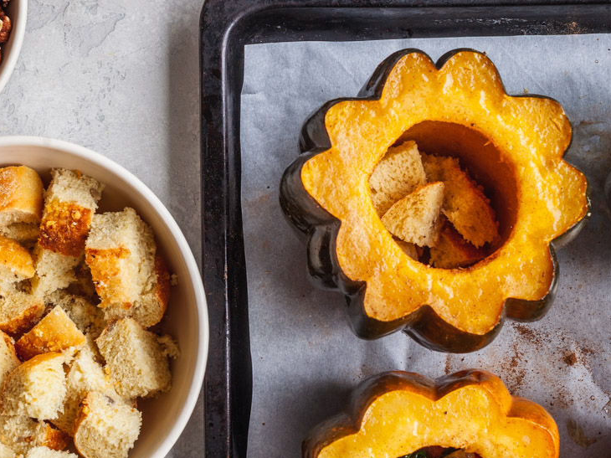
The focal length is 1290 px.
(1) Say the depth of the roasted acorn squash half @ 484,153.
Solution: It's roughly 54.2 centimetres from the lens.
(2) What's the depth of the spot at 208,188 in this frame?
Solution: I'd say 57.9 centimetres.
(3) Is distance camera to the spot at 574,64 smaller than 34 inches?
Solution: Yes.
